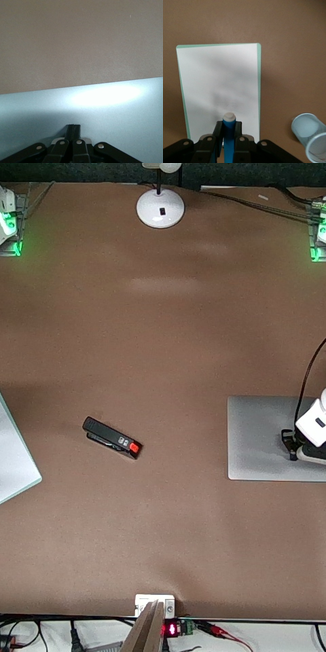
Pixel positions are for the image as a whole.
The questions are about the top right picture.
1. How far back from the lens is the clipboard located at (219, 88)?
Depth: 14.3 inches.
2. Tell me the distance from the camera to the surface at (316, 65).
14.3 inches or so.
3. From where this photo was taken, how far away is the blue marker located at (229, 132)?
Depth: 5.8 inches.
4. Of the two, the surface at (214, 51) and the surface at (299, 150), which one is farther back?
My answer is the surface at (299, 150).
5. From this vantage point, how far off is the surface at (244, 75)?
14.1 inches, roughly.
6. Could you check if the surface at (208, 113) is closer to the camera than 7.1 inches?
no
